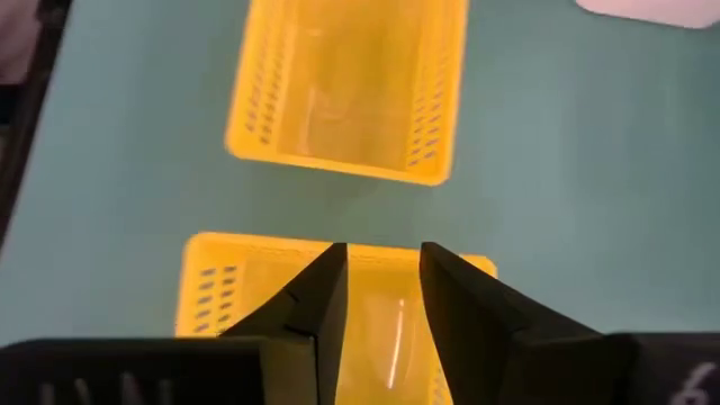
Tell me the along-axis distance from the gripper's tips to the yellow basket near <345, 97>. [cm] 15.6
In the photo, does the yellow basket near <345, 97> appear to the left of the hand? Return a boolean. True
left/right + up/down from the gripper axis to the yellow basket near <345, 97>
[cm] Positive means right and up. -1.8, 3.5
